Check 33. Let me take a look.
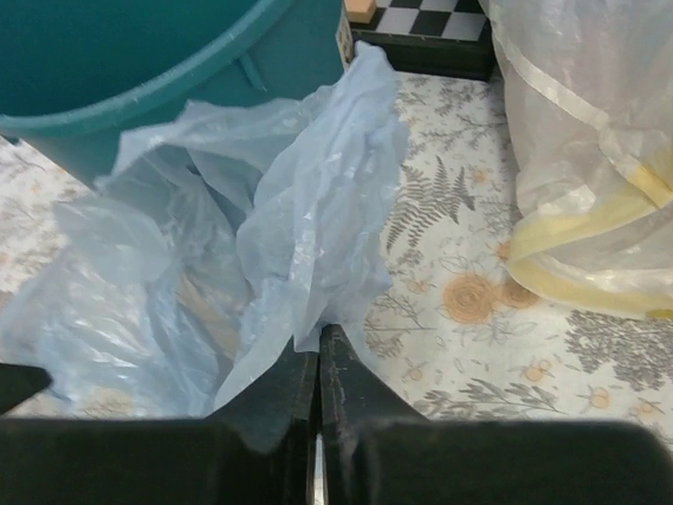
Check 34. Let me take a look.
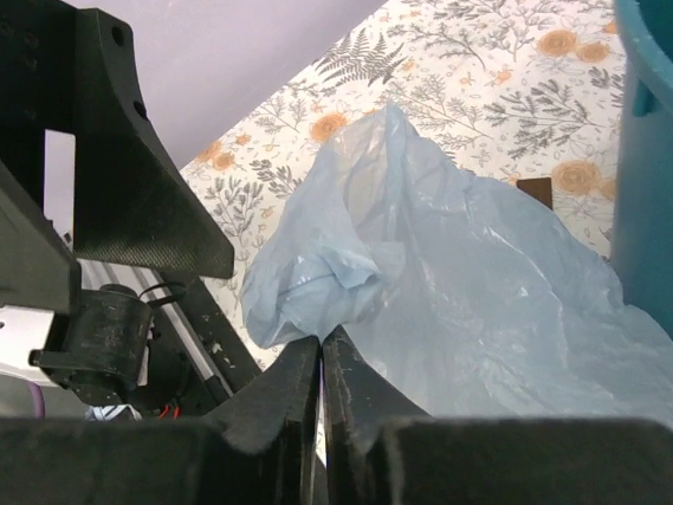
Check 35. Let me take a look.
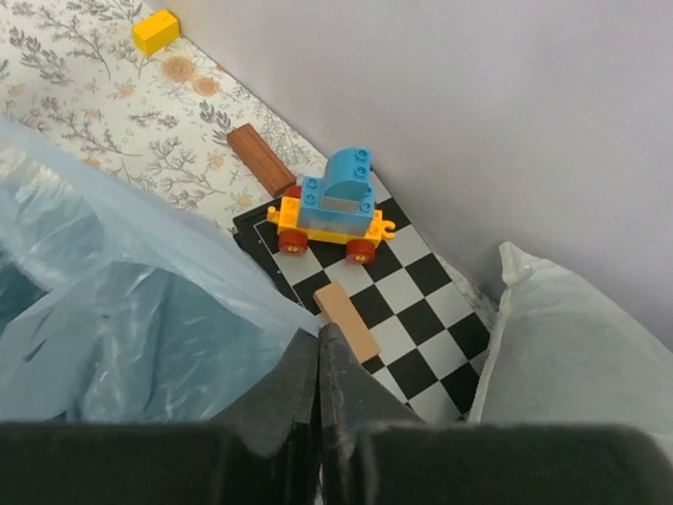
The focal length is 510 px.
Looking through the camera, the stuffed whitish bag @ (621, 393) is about 12.0 inches away.
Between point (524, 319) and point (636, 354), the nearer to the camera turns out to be point (636, 354).
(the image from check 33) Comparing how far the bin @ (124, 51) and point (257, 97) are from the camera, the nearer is point (257, 97).
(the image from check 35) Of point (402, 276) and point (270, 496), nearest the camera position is point (270, 496).
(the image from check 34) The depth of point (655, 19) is 9.4 inches.
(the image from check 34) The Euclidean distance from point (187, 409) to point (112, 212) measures 13.0 inches.
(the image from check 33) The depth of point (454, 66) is 20.8 inches.
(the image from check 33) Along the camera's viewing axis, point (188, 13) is 16.7 inches out.
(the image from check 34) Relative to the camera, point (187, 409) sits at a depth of 18.7 inches.
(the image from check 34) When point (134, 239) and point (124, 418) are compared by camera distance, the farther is point (124, 418).
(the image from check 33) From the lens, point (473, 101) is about 20.5 inches away.
